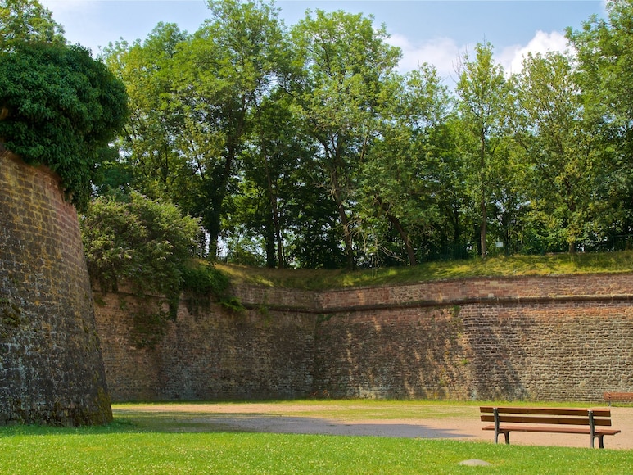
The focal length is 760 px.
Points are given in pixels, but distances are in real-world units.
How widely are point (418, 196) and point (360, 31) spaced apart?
9.43 m

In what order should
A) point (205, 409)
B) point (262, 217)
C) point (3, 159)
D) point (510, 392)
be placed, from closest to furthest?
point (3, 159)
point (205, 409)
point (510, 392)
point (262, 217)

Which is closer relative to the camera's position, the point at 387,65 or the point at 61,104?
the point at 61,104

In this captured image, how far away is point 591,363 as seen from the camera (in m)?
27.7

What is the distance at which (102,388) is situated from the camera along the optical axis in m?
15.2

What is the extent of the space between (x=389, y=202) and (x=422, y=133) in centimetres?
474

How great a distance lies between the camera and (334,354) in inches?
1289

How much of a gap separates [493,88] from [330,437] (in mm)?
27061

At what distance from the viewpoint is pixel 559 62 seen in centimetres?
3465

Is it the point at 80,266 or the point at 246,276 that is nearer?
the point at 80,266

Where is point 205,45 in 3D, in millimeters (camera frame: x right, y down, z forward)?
(-5668, -9769, 38606)

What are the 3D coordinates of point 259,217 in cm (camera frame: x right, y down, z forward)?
(-315, -112, 4238)

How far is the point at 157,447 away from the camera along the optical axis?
10.1 m

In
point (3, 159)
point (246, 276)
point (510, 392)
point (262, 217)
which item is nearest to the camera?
point (3, 159)

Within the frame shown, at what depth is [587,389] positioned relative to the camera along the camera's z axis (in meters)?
27.5

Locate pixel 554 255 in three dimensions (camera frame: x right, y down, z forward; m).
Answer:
(9.61, 0.71, 31.12)

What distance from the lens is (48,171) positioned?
14.8 m

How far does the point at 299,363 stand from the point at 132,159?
14268 millimetres

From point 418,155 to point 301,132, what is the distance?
588 centimetres

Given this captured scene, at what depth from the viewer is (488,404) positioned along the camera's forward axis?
26.8 meters

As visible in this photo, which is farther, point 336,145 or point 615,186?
point 336,145

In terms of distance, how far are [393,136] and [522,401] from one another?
14.2 meters

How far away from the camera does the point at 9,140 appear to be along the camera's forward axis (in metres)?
13.7
